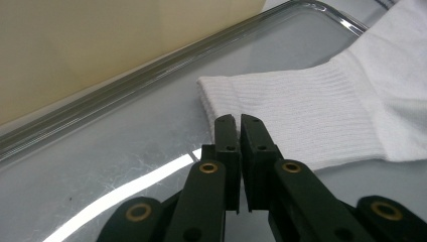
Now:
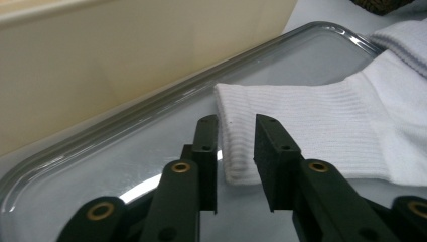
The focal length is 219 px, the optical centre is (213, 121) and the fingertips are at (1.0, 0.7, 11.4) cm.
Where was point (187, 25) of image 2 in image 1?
out of view
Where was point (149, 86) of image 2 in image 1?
[115, 67]
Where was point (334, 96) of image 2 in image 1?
[323, 77]
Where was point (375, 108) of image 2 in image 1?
[363, 86]
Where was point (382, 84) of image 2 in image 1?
[371, 59]
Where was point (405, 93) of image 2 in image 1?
[394, 67]
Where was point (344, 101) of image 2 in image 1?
[333, 82]
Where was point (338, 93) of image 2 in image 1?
[326, 74]
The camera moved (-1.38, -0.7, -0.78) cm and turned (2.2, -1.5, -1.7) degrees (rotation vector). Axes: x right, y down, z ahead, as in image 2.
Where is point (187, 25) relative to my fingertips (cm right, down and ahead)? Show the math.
Same point in image 1: out of view, so can't triangulate
Estimated depth ≈ 12.7 cm
Right of the camera = (x - centre x) · depth / focal length = (187 - 213) · 12.7 / 219 = -1.5 cm
Down from the camera = (y - centre y) · depth / focal length = (25 - 121) · 12.7 / 219 = -5.6 cm
From the fingertips = (right, down, depth) - fingertips = (-1.5, -5.6, 12.7) - (1.0, 0.7, 11.4) = (-2.5, -6.3, 1.3) cm
If I closed now, would that point be between the fingertips? no
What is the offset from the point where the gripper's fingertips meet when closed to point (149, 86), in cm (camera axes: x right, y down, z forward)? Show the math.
Same point in image 1: (115, 67)
Lens distortion: small
Without the rotation = (115, 67) rotated by (-2.2, 1.5, 1.7) degrees = (124, 74)
Shift in x = 124 - 149 = -25 px
Pixels from centre = 124 - 213 = -89 px
Depth = (focal length · move right - pixels from centre · move ahead) / shift = (219 · (-1.38) - (-89) · (-0.78)) / (-25) = (-302.22 - 69.42) / (-25) = -371.64 / (-25) = 14.9 cm
Right of the camera = (x - centre x) · depth / focal length = (149 - 213) · 14.9 / 219 = -4.4 cm
Down from the camera = (y - centre y) · depth / focal length = (86 - 121) · 14.9 / 219 = -2.4 cm
From the fingertips = (right, down, depth) - fingertips = (-4.4, -2.4, 14.9) - (1.0, 0.7, 11.4) = (-5.4, -3.1, 3.5) cm
If I closed now, would that point be between the fingertips? no
